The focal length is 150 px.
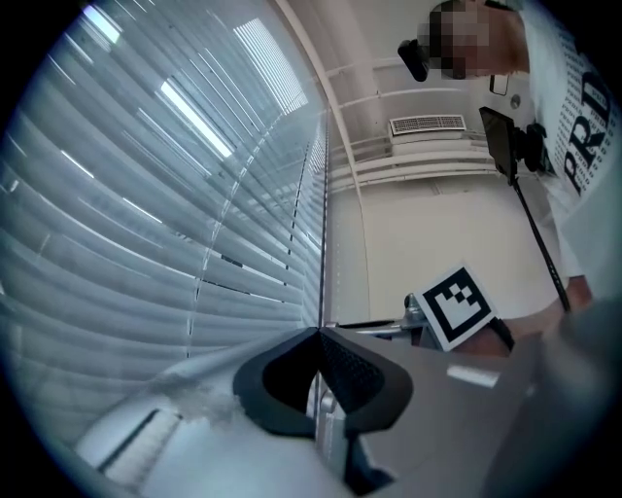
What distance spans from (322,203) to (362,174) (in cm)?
167.1

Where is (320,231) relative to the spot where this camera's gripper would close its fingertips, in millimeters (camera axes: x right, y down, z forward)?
(5, -85, 157)

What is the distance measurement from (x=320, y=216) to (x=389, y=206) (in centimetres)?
186.4

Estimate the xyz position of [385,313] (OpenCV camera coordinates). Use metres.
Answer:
(0.694, 0.636, 1.263)

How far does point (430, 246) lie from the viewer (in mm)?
1386

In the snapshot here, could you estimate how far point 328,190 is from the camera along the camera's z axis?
1.030 feet

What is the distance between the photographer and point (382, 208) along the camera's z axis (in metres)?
1.80

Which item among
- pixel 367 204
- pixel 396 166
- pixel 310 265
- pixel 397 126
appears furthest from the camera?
pixel 367 204

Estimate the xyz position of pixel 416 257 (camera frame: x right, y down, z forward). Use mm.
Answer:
(1114, 101, 1394)

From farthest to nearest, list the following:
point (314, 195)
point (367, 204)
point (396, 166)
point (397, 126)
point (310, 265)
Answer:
1. point (367, 204)
2. point (396, 166)
3. point (397, 126)
4. point (314, 195)
5. point (310, 265)

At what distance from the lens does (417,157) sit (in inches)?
51.83

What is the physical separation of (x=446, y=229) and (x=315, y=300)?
198.8 centimetres

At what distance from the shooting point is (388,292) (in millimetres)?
1342

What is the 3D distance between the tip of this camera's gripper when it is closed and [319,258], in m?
0.14

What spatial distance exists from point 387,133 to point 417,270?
1.87 meters

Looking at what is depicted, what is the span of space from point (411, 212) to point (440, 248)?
1.885 ft

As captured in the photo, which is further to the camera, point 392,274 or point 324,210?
point 392,274

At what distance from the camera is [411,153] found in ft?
4.43

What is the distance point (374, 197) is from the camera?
1917 mm

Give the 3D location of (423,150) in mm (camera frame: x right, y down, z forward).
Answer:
(1285, -1146, 1285)

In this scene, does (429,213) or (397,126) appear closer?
(397,126)

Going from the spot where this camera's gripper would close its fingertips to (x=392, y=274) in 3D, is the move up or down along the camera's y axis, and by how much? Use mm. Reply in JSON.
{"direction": "down", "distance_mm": 227}

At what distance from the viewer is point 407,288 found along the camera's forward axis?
4.257 ft

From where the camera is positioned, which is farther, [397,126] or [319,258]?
[397,126]

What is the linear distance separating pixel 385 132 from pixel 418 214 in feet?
4.05

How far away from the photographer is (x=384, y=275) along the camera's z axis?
1.43 m
